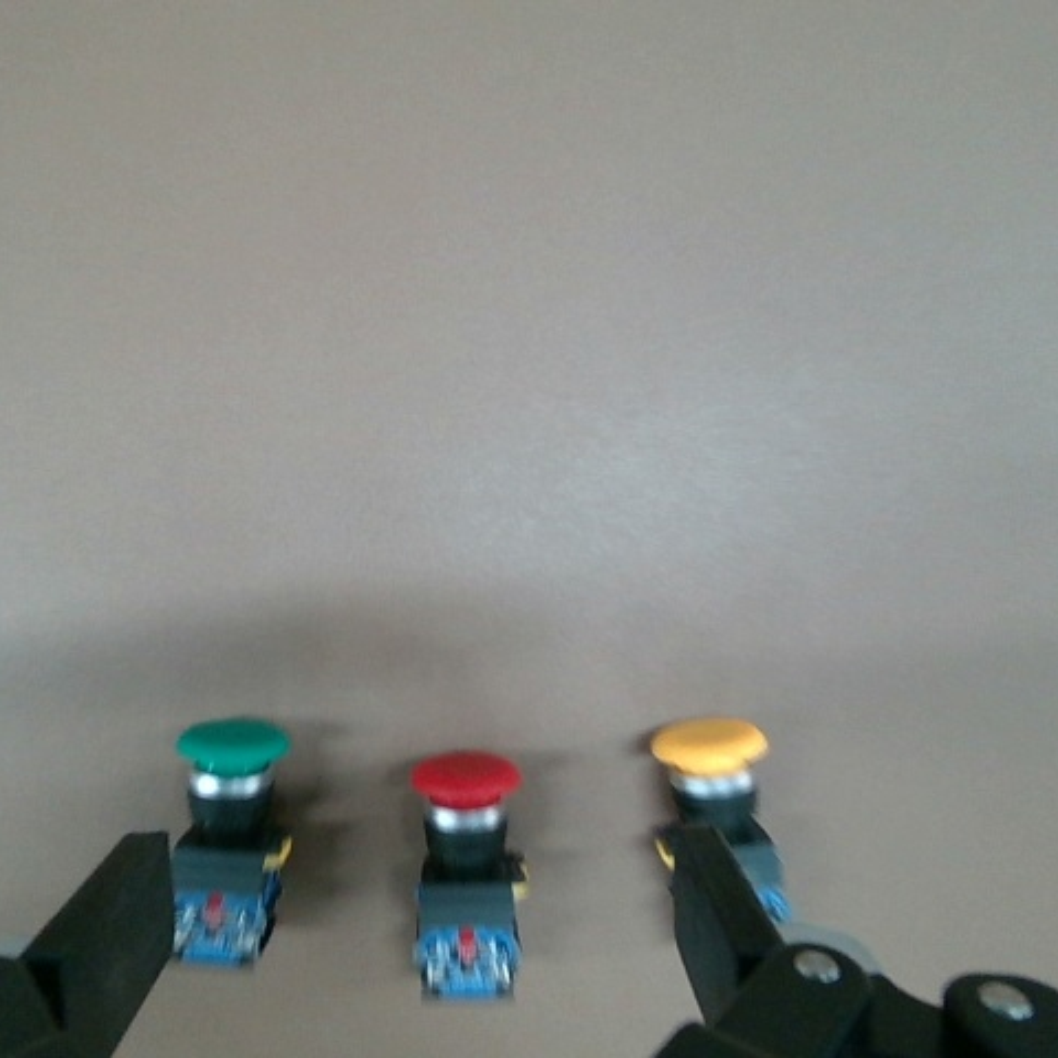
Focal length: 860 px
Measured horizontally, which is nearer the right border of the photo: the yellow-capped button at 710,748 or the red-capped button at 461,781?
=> the yellow-capped button
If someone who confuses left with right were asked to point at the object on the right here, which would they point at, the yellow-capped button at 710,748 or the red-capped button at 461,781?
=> the red-capped button
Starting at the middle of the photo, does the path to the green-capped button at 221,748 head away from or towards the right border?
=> away from
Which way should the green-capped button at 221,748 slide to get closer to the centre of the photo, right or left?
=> right
